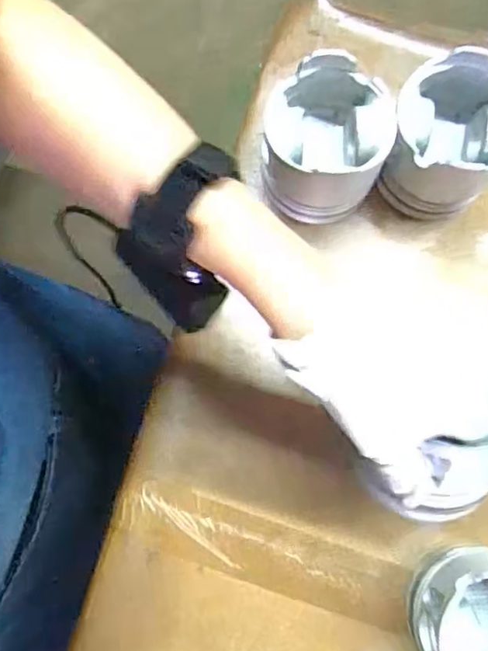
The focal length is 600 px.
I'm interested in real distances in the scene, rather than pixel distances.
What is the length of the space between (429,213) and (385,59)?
0.472 feet

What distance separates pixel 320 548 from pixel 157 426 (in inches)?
5.77

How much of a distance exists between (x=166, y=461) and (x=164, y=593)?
9.0 centimetres

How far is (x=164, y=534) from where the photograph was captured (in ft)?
1.406

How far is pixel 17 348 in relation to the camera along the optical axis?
405 mm

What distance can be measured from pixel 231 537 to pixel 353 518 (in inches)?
3.53

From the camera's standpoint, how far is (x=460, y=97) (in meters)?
0.450

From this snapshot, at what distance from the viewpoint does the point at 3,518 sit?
1.178 ft

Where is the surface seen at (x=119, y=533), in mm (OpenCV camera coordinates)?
(-89, 149, 434)

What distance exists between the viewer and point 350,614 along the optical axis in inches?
16.68

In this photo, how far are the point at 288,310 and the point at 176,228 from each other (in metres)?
0.068

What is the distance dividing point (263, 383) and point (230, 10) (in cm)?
123.0

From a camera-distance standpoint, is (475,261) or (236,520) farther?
(475,261)

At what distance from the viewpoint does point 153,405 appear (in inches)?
17.88

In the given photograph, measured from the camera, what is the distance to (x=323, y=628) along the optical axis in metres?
0.421

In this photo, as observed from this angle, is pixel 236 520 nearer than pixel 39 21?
No

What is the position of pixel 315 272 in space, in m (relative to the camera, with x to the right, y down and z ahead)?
(0.034, -0.025, 0.286)

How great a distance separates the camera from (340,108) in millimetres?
461

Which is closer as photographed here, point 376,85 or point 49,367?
point 376,85

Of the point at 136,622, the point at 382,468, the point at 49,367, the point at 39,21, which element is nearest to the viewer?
the point at 39,21

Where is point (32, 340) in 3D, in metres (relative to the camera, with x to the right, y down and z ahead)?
(-0.154, 0.011, 0.438)

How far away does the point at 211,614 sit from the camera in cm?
42.1

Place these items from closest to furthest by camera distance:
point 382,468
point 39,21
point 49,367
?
point 39,21
point 382,468
point 49,367
